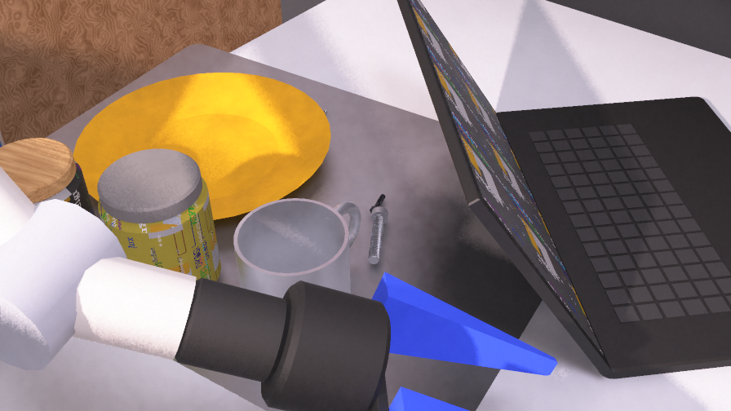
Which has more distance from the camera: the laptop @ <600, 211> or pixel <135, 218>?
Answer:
The laptop @ <600, 211>.
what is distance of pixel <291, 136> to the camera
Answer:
Around 84.2 centimetres.
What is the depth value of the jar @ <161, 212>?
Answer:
Around 60.4 centimetres.
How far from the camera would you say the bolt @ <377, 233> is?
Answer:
Around 72.2 centimetres.
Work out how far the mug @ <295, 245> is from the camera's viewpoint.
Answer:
Around 69.0 centimetres.
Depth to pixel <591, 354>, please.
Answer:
Around 58.7 centimetres.
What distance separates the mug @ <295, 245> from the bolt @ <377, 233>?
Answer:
Around 7.7 centimetres.
